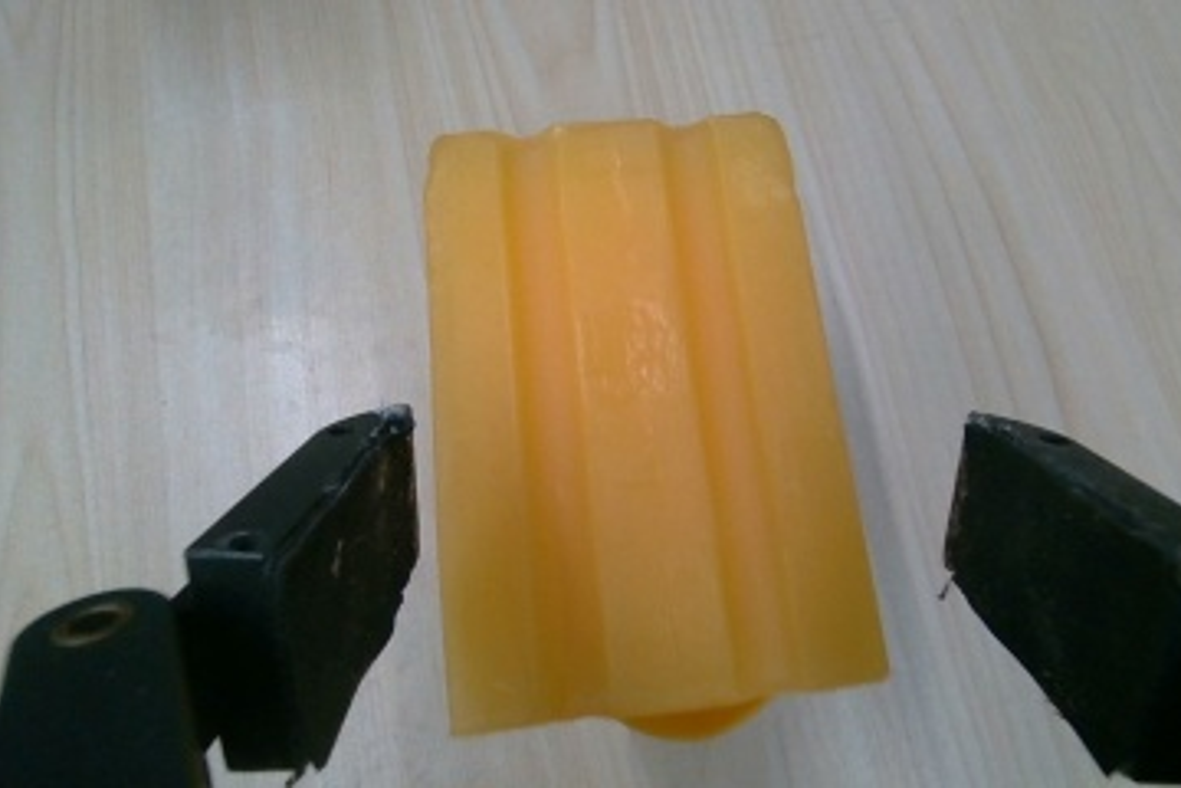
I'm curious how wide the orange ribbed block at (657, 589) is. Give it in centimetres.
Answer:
6.8cm
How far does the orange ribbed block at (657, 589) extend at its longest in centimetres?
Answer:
11.8cm
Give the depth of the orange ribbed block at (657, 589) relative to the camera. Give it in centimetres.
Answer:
11.4cm
